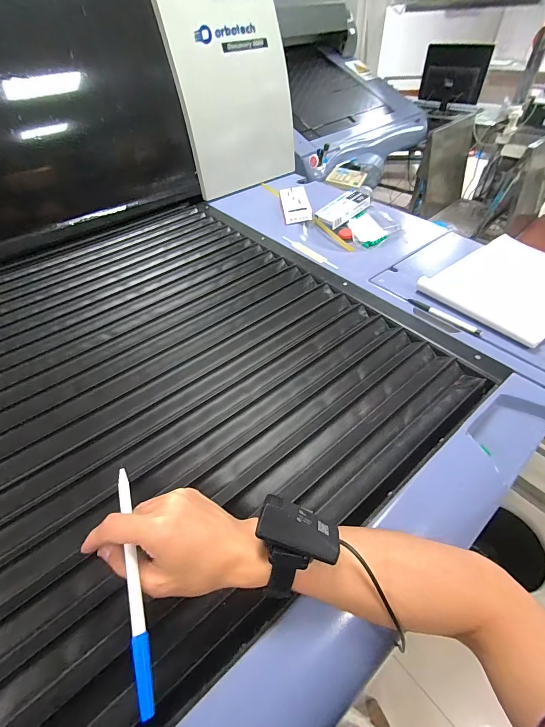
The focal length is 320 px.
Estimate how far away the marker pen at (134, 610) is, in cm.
25.5
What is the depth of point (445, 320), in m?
0.561
